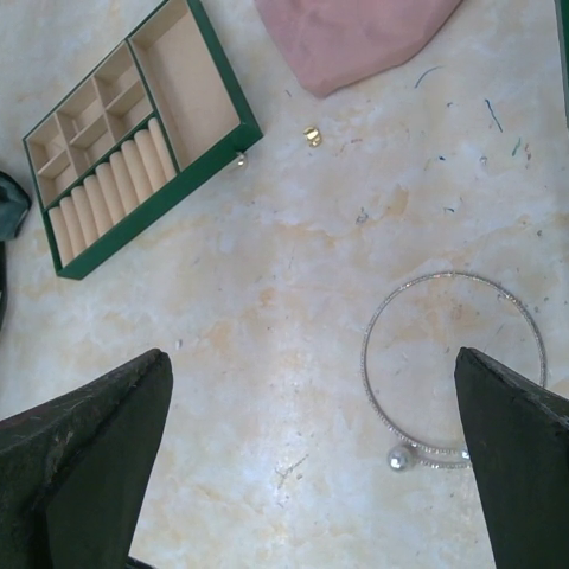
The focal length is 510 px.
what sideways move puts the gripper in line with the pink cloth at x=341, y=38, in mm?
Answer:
Right: 15 mm
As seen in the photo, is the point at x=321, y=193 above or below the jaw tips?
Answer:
Above
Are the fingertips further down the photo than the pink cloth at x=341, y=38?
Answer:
Yes
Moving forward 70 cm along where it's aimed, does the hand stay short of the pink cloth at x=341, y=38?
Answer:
No
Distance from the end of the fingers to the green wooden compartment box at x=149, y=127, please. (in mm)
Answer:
332 mm
